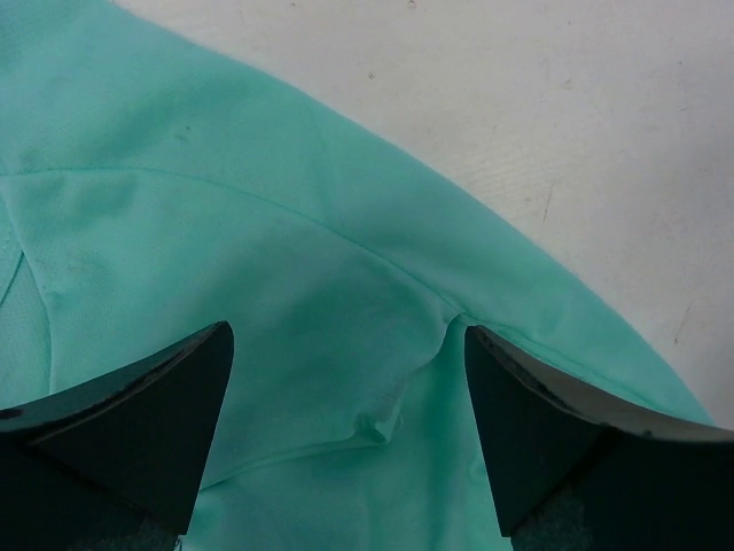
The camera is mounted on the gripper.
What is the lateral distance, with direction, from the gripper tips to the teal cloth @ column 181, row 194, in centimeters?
Left: 7.0 cm.
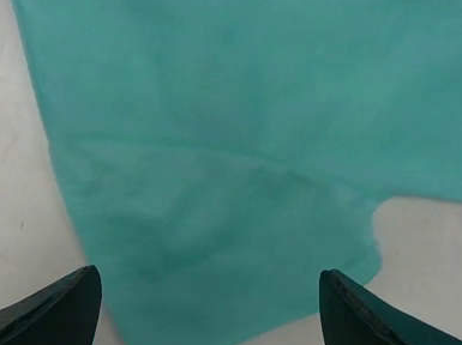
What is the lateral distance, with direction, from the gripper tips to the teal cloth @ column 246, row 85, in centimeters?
Right: 1.4 cm.
